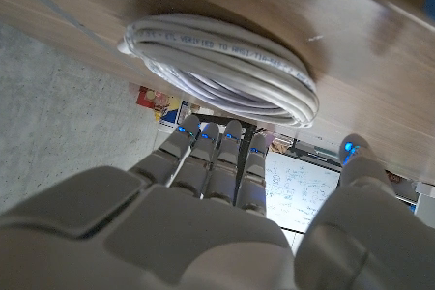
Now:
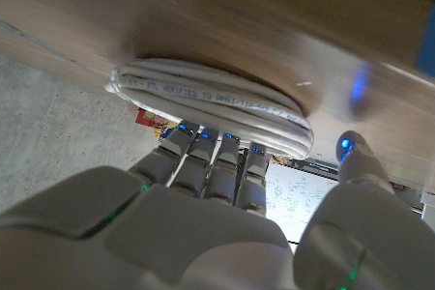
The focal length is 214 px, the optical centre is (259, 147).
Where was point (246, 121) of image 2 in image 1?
[258, 75]
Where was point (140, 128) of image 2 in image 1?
[141, 109]
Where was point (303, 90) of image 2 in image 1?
[313, 47]
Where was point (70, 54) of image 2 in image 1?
[79, 17]
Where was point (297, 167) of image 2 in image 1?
[295, 156]
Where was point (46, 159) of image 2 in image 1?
[49, 133]
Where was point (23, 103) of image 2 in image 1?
[26, 75]
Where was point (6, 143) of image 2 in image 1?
[9, 114]
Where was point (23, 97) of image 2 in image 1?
[26, 68]
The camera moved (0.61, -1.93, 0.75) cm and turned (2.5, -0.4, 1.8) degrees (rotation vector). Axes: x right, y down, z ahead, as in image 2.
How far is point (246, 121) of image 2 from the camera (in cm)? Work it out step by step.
Same point in image 1: (258, 75)
Lens distortion: small, but non-square pixels can throw off triangulation
Depth ≈ 11.2 cm
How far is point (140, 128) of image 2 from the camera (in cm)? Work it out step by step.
Same point in image 1: (141, 109)
Lens distortion: small
Without the rotation = (141, 109) rotated by (-2.5, 0.4, -1.8) degrees = (143, 122)
Parallax in y = 122 − 128 = -6 px, too small to triangulate
Depth ≈ 118.6 cm
